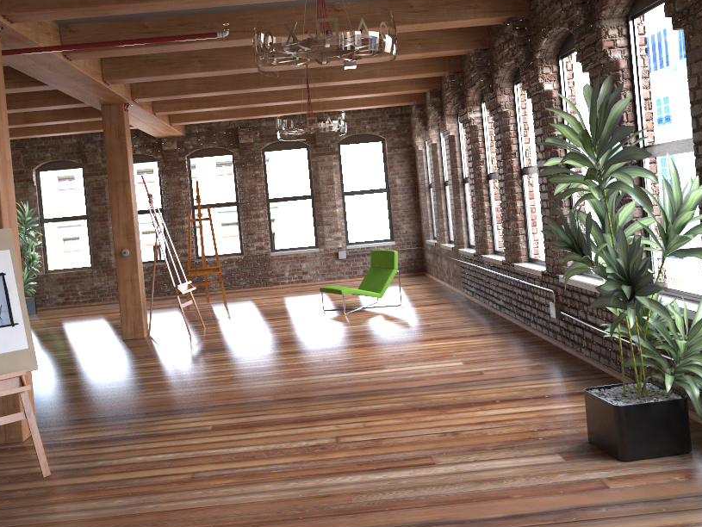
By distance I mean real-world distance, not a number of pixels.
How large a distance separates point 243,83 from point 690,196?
6939 mm

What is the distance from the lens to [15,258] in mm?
4941

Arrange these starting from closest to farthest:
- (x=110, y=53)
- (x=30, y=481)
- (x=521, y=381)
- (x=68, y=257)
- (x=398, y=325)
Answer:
(x=30, y=481) → (x=521, y=381) → (x=110, y=53) → (x=398, y=325) → (x=68, y=257)

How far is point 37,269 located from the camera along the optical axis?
1397 centimetres

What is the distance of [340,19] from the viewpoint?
381 cm

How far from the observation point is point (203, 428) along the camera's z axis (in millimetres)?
5564

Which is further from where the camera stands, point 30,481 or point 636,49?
point 636,49

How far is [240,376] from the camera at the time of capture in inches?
283

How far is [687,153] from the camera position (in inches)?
195

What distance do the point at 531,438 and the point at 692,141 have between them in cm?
211

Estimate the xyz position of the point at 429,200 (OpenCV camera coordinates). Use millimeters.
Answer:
(1475, -1198, 14414)

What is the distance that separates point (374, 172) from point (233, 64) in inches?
273

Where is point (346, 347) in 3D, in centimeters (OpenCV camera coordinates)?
(-5, 89, 818)

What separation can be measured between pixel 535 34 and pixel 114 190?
5.67 m

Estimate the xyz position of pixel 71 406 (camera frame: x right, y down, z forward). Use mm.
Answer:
(-2392, 1227, 6539)

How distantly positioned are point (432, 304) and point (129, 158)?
4596 mm

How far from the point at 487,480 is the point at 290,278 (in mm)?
10916

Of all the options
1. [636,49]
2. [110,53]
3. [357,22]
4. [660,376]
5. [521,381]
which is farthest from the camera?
[110,53]

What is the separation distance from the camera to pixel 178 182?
14582 millimetres

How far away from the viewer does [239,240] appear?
587 inches

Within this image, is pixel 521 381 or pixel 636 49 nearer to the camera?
pixel 636 49

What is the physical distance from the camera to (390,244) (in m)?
15.0

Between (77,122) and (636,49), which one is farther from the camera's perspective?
(77,122)
